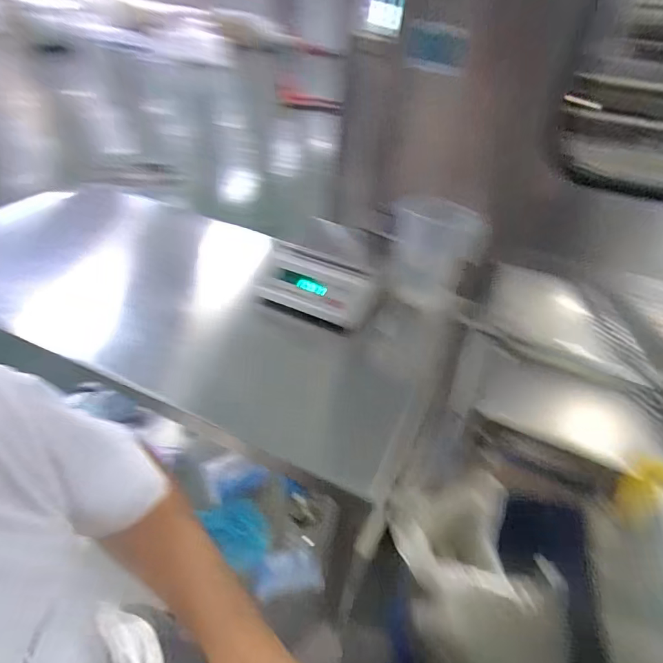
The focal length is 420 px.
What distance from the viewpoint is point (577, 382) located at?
746 mm

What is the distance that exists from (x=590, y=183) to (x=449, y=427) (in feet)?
1.698

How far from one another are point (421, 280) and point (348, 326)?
23.7 centimetres

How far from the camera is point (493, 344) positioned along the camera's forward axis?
0.763m

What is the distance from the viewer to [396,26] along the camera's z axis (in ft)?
4.923

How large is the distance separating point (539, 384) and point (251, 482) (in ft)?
2.244

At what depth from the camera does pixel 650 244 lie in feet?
2.285

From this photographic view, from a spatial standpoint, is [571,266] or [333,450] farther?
[333,450]

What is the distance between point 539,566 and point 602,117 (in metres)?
1.580

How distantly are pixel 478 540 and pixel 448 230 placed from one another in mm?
623

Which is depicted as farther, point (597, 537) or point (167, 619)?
point (597, 537)

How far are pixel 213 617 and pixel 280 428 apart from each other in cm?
54.4

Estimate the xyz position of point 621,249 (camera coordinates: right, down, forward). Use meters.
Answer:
(0.491, -0.138, 0.720)

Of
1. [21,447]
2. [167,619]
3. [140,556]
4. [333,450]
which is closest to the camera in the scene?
[21,447]

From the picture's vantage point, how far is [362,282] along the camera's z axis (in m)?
0.723

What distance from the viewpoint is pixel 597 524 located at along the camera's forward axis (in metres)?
0.760

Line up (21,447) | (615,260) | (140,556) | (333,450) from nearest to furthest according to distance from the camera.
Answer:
(21,447) < (140,556) < (615,260) < (333,450)

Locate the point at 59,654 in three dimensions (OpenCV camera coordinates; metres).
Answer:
(-0.157, 0.186, 0.245)

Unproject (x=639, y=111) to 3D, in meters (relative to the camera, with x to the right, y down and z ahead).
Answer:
(1.099, -0.782, 1.514)

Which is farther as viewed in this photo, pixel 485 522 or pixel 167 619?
pixel 485 522

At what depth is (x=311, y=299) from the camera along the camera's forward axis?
70.9 centimetres

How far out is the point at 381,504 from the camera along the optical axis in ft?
2.970

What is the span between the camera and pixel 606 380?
720 millimetres
